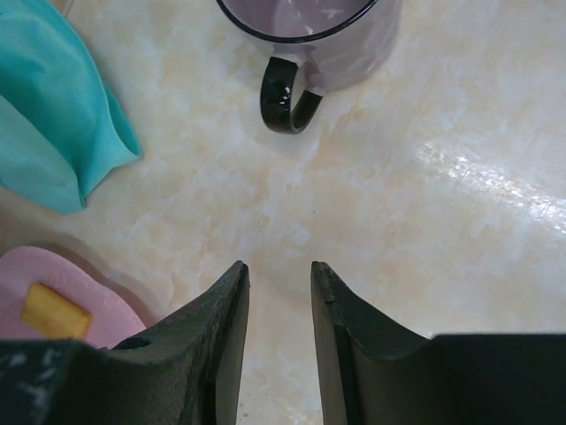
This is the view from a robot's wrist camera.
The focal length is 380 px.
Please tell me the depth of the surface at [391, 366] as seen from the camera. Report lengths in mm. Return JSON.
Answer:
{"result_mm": 44}
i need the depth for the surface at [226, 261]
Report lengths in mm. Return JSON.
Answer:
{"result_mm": 268}
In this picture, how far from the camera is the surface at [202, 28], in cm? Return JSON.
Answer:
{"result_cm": 27.0}
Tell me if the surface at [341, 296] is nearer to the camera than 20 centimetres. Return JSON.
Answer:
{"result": true}
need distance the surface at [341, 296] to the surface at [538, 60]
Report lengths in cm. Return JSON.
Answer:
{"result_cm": 20.0}
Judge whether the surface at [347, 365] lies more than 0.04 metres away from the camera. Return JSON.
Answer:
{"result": true}
